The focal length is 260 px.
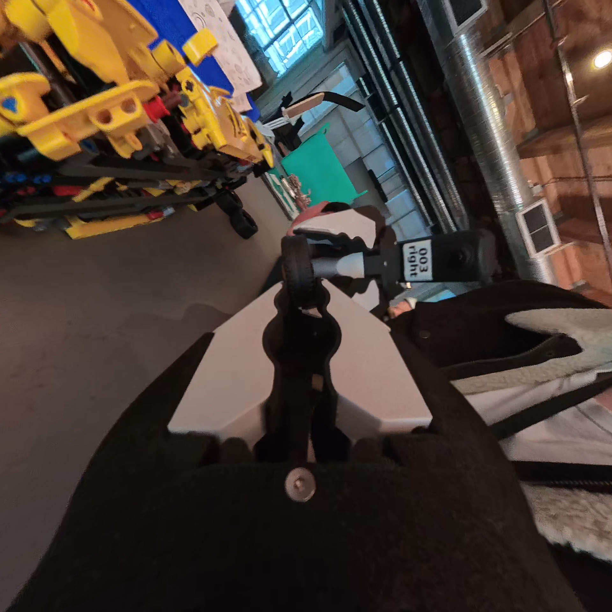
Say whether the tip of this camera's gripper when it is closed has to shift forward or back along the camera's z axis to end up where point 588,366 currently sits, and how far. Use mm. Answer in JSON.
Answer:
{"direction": "forward", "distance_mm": 119}

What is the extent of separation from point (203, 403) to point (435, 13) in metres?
4.15

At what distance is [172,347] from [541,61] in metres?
4.65

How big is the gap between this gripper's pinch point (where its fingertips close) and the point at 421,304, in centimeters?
36.7

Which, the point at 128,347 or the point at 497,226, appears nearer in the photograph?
the point at 128,347

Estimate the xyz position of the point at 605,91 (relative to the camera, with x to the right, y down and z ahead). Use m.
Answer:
(2.850, -2.043, 2.443)

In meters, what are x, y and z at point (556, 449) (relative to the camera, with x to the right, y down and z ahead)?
(0.247, 0.142, 0.254)

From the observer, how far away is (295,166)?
1383 mm

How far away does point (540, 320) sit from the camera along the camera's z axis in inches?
12.27

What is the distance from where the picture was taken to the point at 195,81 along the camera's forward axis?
13.2 centimetres

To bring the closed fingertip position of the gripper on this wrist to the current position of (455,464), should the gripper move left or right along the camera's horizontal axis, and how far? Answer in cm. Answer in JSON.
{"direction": "right", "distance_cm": 3.3}

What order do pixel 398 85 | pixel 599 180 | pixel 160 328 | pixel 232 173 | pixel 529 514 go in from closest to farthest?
pixel 529 514
pixel 160 328
pixel 232 173
pixel 599 180
pixel 398 85

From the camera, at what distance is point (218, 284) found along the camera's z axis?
11.19 inches

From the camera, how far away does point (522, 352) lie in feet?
1.04

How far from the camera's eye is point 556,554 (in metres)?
0.17

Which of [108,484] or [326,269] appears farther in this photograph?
[326,269]

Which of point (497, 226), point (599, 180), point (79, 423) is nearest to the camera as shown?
point (79, 423)

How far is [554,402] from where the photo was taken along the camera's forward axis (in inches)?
10.45

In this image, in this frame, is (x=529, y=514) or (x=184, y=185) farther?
(x=184, y=185)

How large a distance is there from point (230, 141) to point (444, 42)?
157.59 inches

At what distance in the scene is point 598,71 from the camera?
241.0 centimetres

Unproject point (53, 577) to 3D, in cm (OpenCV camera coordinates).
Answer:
(-4.1, 4.4, 4.2)

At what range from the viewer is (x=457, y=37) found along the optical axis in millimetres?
2605

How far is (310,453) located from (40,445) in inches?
9.08

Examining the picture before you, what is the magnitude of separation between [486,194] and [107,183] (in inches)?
230.64

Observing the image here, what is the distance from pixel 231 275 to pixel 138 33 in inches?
8.90

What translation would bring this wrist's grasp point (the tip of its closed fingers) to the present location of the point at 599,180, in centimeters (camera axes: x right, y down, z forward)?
(340.7, -144.2, 282.9)
